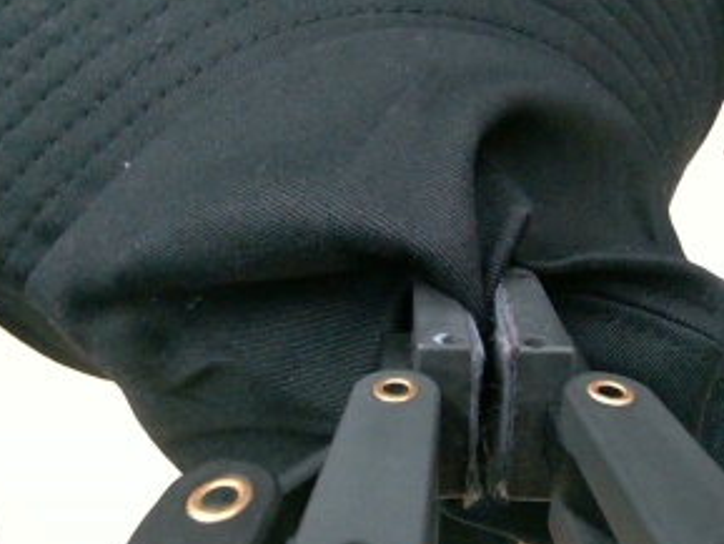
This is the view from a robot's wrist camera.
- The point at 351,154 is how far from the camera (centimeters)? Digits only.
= 10
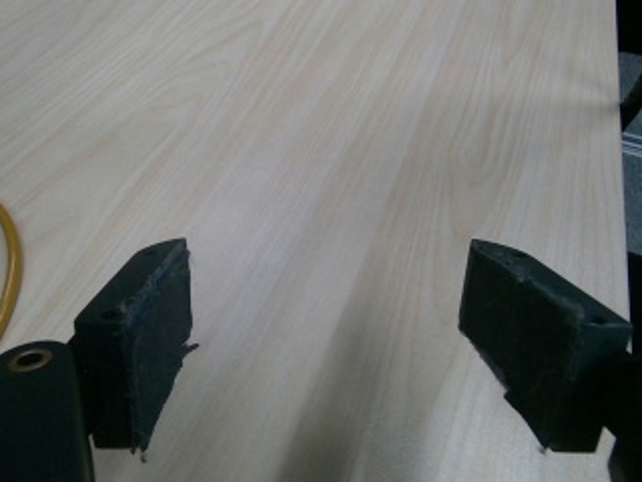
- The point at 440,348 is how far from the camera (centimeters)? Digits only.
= 17
